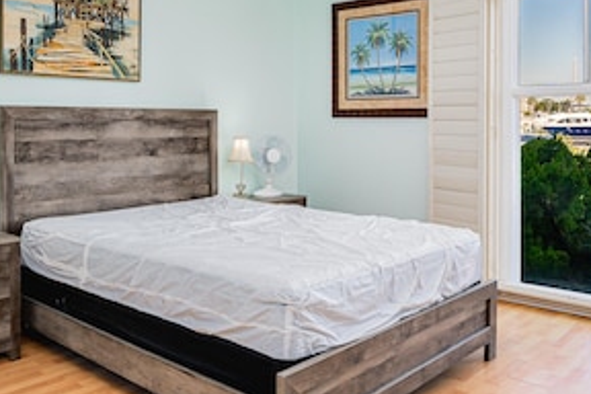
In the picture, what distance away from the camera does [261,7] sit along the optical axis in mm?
4906

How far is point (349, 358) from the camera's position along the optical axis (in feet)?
7.46

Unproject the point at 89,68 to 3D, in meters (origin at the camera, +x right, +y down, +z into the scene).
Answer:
(-1.32, -0.82, 3.72)

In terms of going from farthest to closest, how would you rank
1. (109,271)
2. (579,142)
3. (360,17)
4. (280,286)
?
1. (360,17)
2. (579,142)
3. (109,271)
4. (280,286)

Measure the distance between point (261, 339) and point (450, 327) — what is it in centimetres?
110

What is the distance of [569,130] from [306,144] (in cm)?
210

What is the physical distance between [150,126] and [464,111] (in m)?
2.16

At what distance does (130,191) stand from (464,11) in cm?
258

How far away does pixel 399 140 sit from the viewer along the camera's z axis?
185 inches

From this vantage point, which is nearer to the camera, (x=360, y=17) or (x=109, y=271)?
(x=109, y=271)

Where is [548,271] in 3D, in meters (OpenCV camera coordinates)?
(1.68, 0.48, 4.24)

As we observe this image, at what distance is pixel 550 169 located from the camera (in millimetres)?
4189

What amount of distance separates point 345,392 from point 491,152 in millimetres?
2362

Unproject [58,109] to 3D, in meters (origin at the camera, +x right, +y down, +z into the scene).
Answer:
(-1.43, -0.53, 3.51)

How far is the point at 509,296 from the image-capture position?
14.1ft

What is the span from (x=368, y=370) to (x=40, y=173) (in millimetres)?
2204

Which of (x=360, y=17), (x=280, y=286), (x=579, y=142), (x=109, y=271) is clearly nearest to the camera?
(x=280, y=286)

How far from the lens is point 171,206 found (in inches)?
157

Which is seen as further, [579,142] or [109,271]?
[579,142]

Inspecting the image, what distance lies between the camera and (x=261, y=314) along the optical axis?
7.00ft

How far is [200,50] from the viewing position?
4456 mm

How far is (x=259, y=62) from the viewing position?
16.2 feet

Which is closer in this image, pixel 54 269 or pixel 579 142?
pixel 54 269
